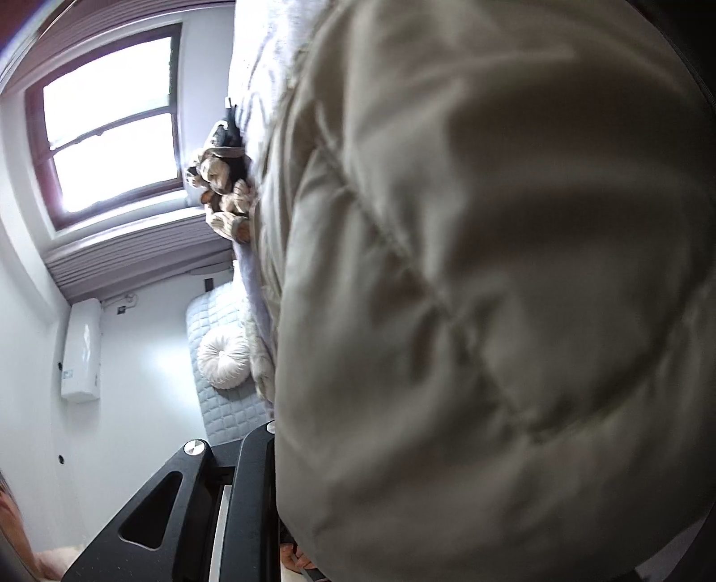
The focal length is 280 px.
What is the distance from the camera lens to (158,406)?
1.48 meters

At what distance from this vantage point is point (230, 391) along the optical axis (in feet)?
4.81

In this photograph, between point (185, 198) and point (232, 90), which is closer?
point (232, 90)

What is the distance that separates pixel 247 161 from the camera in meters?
0.73

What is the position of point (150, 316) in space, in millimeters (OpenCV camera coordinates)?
(-1692, 94, 1874)

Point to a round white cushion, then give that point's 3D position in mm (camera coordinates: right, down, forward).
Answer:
(221, 357), at (-742, 300, 1447)

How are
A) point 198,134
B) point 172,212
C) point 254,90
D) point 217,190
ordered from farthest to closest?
point 172,212
point 198,134
point 217,190
point 254,90

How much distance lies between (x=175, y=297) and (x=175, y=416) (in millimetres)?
1059

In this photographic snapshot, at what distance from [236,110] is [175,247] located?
159.1 centimetres

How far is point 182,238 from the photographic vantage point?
1889mm

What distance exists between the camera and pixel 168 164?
5.327 ft

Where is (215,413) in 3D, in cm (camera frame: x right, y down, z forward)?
(-80.4, 64.3, 140.9)

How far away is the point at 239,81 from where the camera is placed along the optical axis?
0.65 m

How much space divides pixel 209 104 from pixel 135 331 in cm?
182.5

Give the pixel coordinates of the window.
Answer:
[112, 130]

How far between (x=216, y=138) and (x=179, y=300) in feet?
5.42

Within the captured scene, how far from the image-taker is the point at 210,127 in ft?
4.69

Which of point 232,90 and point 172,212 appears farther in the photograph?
point 172,212

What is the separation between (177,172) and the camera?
1.68 metres
